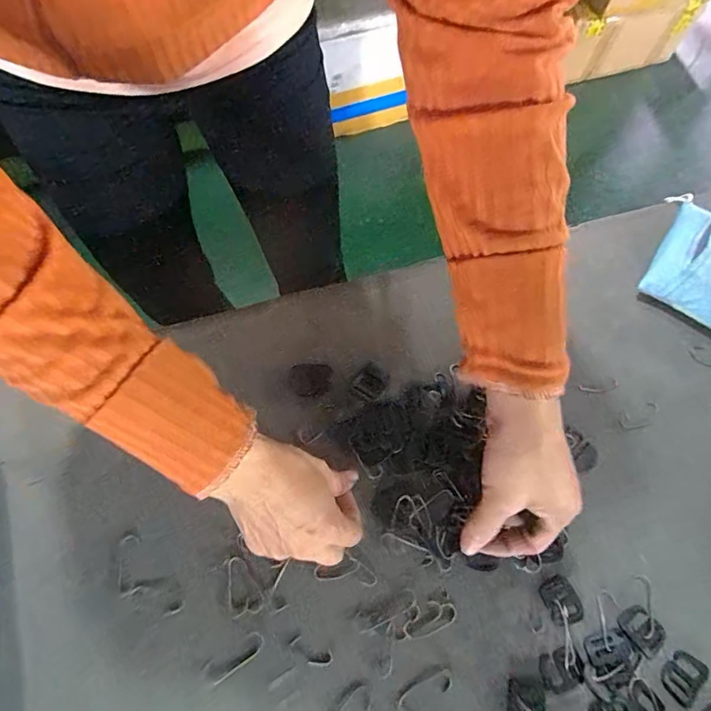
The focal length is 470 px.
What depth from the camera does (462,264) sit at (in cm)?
27.2

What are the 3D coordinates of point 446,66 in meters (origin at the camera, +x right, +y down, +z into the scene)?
(0.047, -0.149, 0.240)

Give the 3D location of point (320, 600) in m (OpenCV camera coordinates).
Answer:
(-0.027, 0.189, 0.361)

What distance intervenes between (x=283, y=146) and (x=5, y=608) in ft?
1.708

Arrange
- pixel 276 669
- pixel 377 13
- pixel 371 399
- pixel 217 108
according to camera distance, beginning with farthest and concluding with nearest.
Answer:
pixel 377 13 > pixel 217 108 > pixel 371 399 > pixel 276 669

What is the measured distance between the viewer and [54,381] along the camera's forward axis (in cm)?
24.5

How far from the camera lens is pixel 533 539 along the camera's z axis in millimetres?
310

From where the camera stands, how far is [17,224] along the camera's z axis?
0.245 meters

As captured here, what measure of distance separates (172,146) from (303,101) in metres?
0.161

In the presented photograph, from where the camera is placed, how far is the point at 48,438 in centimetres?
39.9

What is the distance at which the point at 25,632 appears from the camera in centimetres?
34.8

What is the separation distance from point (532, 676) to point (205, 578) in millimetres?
256

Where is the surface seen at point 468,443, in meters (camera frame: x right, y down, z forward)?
(0.094, 0.073, 0.389)

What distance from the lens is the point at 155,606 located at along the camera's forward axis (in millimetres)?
354

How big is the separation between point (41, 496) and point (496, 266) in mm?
399

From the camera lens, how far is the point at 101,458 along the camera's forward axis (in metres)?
0.395

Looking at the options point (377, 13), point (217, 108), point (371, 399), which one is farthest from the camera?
point (377, 13)

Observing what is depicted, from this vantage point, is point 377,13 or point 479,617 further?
point 377,13

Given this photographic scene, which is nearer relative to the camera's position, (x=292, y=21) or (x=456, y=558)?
(x=456, y=558)

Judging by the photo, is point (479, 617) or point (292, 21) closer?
point (479, 617)

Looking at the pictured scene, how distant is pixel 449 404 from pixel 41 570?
355mm

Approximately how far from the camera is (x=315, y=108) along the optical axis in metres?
0.529

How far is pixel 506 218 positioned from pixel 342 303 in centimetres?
21.6
